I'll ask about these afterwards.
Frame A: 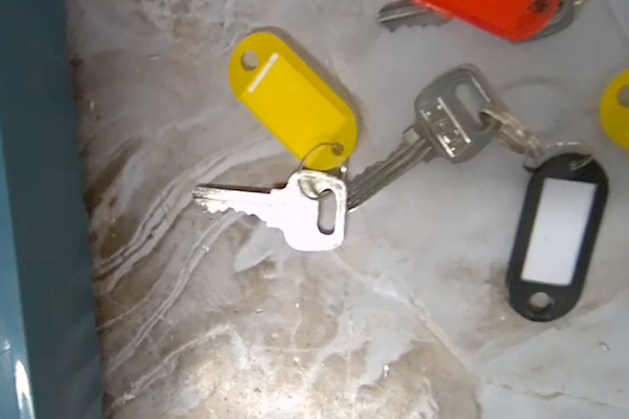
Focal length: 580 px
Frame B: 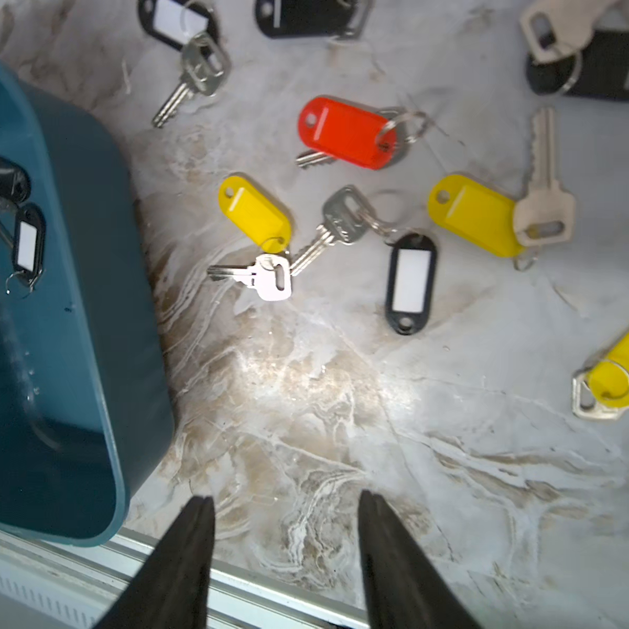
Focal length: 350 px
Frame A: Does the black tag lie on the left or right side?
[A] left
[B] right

B

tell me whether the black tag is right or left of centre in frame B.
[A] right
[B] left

A

